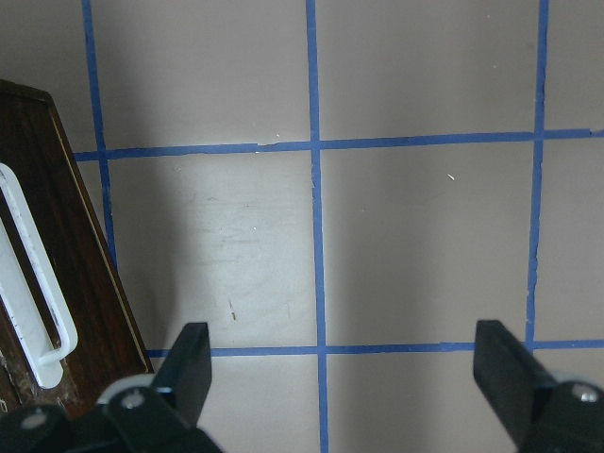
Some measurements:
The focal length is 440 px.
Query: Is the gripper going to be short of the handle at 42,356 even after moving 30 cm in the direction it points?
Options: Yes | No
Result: No
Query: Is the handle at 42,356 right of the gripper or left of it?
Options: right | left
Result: left
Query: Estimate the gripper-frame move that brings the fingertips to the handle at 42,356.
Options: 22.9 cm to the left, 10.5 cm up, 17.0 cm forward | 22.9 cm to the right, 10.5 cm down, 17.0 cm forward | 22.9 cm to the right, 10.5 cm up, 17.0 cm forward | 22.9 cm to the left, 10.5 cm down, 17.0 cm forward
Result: 22.9 cm to the left, 10.5 cm down, 17.0 cm forward
